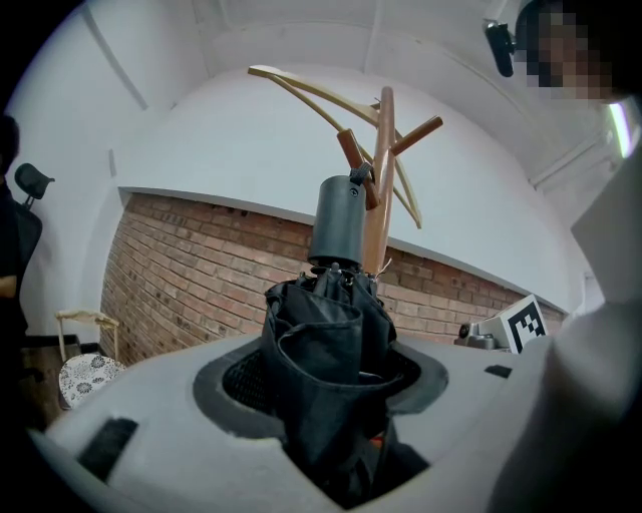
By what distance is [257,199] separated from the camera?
0.51 meters

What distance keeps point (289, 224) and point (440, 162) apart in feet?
2.71

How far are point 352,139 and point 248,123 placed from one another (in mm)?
879

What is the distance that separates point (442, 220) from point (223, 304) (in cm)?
98.3

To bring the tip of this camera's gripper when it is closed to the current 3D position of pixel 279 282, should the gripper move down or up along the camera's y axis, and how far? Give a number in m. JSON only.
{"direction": "down", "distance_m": 0.051}

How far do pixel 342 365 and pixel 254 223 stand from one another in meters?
0.68

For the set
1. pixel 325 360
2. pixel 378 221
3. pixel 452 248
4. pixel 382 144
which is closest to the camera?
pixel 325 360

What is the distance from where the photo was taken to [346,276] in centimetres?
9.1

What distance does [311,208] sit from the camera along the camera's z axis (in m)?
0.51

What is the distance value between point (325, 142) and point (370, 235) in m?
0.64

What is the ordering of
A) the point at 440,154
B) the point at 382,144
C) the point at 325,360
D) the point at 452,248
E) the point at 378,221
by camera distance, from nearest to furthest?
the point at 325,360 < the point at 378,221 < the point at 382,144 < the point at 452,248 < the point at 440,154

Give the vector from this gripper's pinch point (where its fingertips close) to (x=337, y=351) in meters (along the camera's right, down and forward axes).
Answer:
(0.000, -0.006, -0.042)

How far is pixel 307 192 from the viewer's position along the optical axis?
522 mm

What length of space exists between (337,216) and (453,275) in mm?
852

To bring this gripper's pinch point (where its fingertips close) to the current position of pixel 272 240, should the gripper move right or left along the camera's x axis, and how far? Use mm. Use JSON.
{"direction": "left", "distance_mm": 219}

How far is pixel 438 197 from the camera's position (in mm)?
539

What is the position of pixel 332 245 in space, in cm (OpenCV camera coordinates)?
(0.7, -0.6, 9.4)

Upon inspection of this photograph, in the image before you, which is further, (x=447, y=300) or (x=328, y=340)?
(x=447, y=300)

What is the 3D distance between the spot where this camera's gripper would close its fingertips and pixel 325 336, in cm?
4.3

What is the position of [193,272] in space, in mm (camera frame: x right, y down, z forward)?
(-602, 75, 581)

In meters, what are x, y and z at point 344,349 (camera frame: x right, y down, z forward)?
(0.011, 0.047, 0.068)

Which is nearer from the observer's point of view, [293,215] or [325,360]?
[325,360]

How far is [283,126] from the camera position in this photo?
0.60 m

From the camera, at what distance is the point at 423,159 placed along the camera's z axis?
577 millimetres

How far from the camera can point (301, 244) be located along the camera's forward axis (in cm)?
62.5

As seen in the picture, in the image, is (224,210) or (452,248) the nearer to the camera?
(452,248)

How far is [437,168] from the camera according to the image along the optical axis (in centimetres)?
57.1
